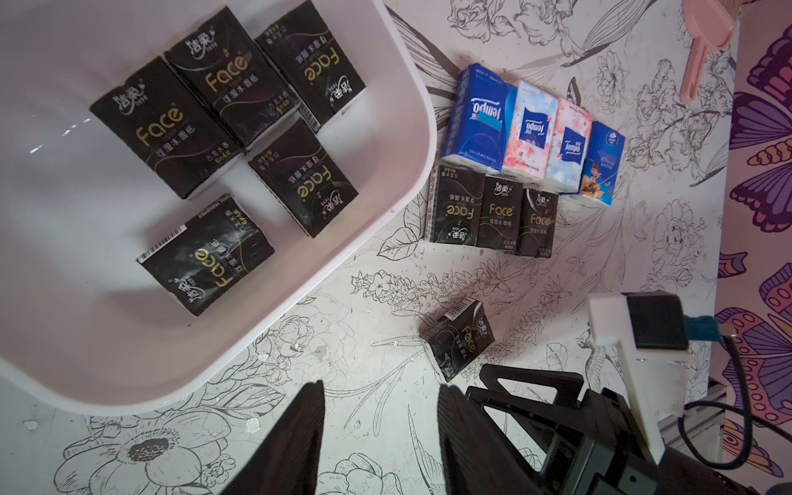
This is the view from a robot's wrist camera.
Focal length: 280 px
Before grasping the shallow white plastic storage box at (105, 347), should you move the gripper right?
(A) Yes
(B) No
B
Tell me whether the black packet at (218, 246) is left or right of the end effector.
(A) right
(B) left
B
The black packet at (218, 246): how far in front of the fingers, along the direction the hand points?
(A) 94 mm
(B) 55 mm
A
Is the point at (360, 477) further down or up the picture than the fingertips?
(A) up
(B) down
B
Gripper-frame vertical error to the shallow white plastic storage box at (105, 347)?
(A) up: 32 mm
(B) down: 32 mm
B
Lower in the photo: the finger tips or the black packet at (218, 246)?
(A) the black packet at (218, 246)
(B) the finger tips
B
